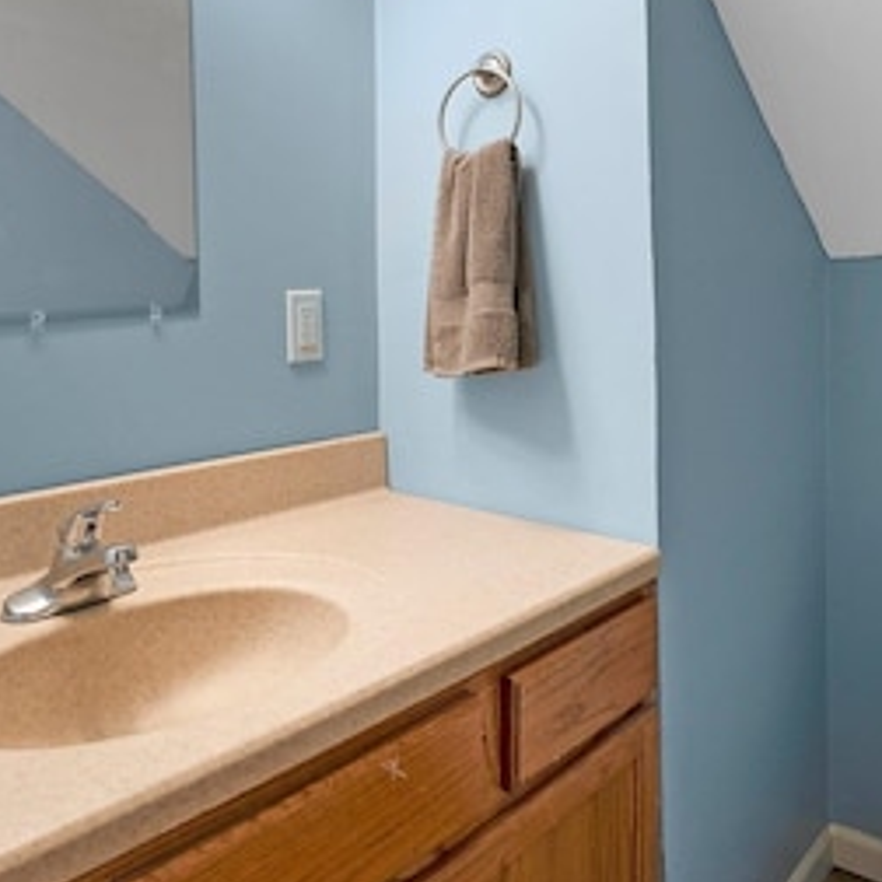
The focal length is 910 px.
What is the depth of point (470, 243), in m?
1.386
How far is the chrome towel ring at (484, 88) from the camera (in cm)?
145.1
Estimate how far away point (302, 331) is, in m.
1.531
